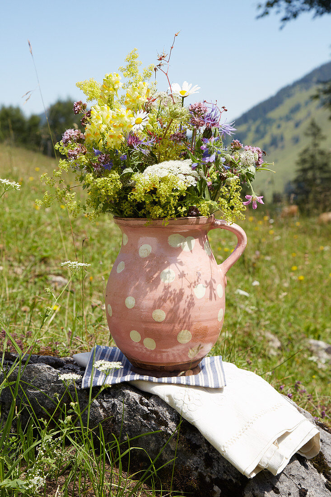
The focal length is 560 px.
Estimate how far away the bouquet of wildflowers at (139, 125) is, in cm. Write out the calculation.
Edges: (37, 201), (262, 201)
Real span ≈ 32.9 cm
Apparent span = 262 − 37 = 225 px
Depth = focal length × real span ÷ apparent span = 560 × 32.9 ÷ 225 = 81.9 cm
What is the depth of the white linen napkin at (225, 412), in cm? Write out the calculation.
Edges: (132, 381), (319, 449)
Real span ≈ 29.4 cm
Apparent span = √((319 − 132)² + (449 − 381)²) = 199 px
Depth = focal length × real span ÷ apparent span = 560 × 29.4 ÷ 199 = 82.7 cm
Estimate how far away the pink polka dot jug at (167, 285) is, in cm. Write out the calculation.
Edges: (176, 218), (175, 372)
Real span ≈ 23.2 cm
Apparent span = √((176 − 175)² + (372 − 218)²) = 154 px
Depth = focal length × real span ÷ apparent span = 560 × 23.2 ÷ 154 = 84.4 cm
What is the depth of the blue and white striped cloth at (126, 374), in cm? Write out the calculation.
Edges: (85, 367), (223, 368)
Real span ≈ 21.6 cm
Apparent span = √((223 − 85)² + (368 − 367)²) = 138 px
Depth = focal length × real span ÷ apparent span = 560 × 21.6 ÷ 138 = 87.7 cm
